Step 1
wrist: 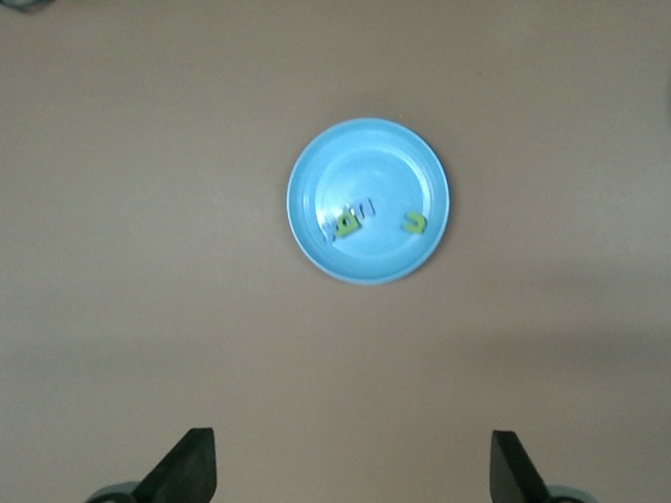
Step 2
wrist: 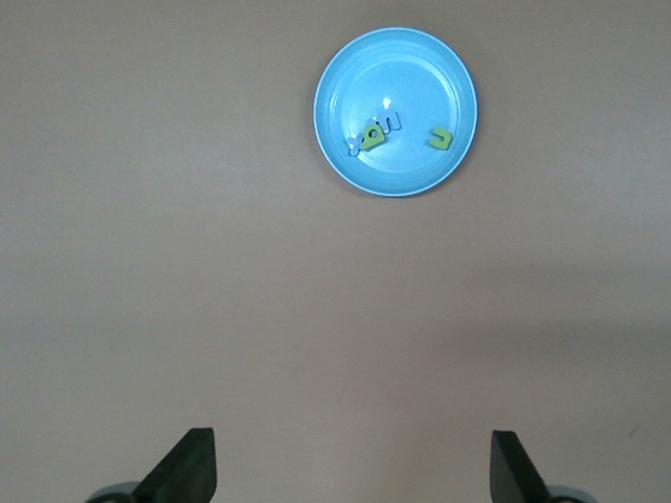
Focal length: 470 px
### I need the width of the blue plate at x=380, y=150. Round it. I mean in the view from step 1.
8 inches

